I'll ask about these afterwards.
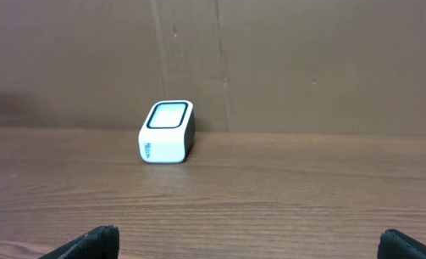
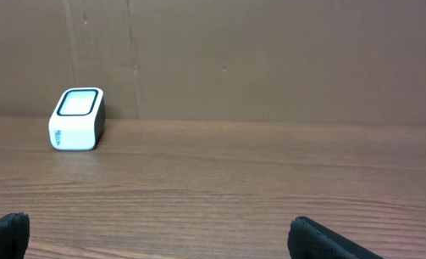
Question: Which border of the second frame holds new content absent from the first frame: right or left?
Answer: Right.

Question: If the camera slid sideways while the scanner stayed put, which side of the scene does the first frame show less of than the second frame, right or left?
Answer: Right.

